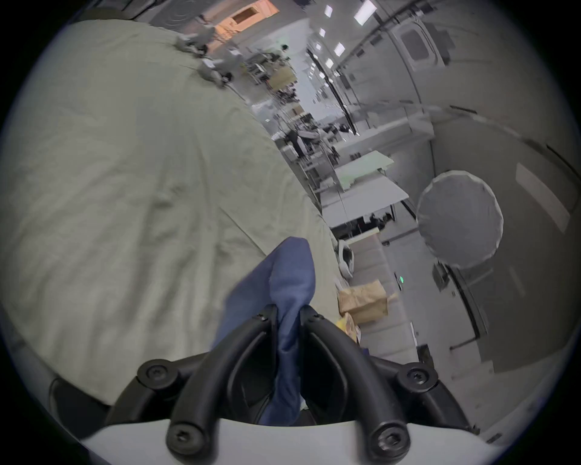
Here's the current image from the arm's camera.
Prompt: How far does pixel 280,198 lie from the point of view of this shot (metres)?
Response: 0.641

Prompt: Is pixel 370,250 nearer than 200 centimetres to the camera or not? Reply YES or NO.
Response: YES.

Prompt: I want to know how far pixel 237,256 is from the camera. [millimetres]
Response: 316

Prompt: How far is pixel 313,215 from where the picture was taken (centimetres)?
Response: 104.0

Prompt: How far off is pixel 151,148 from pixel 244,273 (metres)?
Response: 0.284

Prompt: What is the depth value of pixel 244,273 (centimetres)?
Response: 31.7

